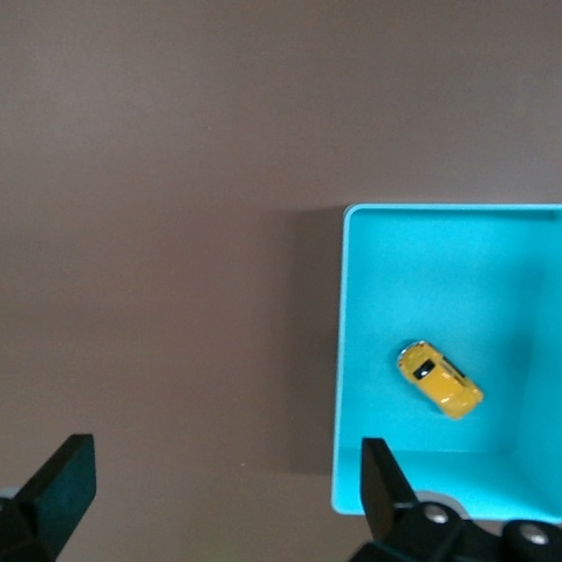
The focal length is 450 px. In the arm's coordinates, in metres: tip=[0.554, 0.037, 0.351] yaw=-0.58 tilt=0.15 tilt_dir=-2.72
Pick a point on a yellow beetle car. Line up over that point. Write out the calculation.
Yellow beetle car: pixel (424, 365)
Going straight down, the gripper lands at: (273, 260)
Gap right in the image ≈ 0.164 m
Gap up in the image ≈ -0.110 m
Image right, in the arm's axes = (cos(yaw), sin(yaw)) = (cos(-0.58), sin(-0.58)) = (0.836, -0.548)
Image up, in the arm's axes = (-sin(yaw), cos(yaw)) = (0.548, 0.836)
Move = gap right × image right + gap up × image up = 0.164 × (0.836, -0.548) + (-0.110) × (0.548, 0.836) = (0.077, -0.182) m
Target = tip + move = (0.554, 0.037) + (0.077, -0.182) = (0.631, -0.145) m
Distance to move = √(0.077² + (-0.182)²) = 0.198 m
Lined up to begin with (within 0.02 m)? 0.198 ≥ 0.02, so no
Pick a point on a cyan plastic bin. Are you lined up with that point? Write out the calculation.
Cyan plastic bin: pixel (509, 287)
Going straight down, the gripper lands at: (273, 260)
Gap right in the image ≈ 0.260 m
Gap up in the image ≈ -0.030 m
Image right, in the arm's axes = (cos(yaw), sin(yaw)) = (cos(-0.58), sin(-0.58)) = (0.836, -0.548)
Image up, in the arm's axes = (-sin(yaw), cos(yaw)) = (0.548, 0.836)
Move = gap right × image right + gap up × image up = 0.260 × (0.836, -0.548) + (-0.030) × (0.548, 0.836) = (0.201, -0.168) m
Target = tip + move = (0.554, 0.037) + (0.201, -0.168) = (0.755, -0.131) m
Distance to move = √(0.201² + (-0.168)²) = 0.262 m
Lined up (within 0.02 m)? 0.262 ≥ 0.02, so no
